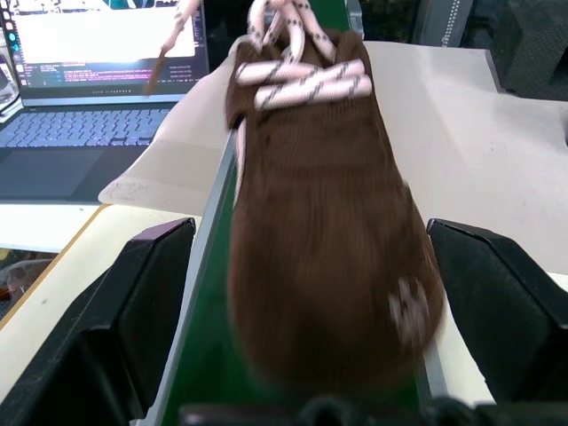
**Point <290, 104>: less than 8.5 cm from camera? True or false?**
false

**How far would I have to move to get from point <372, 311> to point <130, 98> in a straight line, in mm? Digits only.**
542

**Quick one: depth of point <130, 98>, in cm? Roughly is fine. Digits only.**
53

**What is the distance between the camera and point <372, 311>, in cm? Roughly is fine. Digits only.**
10

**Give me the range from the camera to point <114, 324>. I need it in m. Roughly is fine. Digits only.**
0.06

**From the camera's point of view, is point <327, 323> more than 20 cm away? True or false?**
false

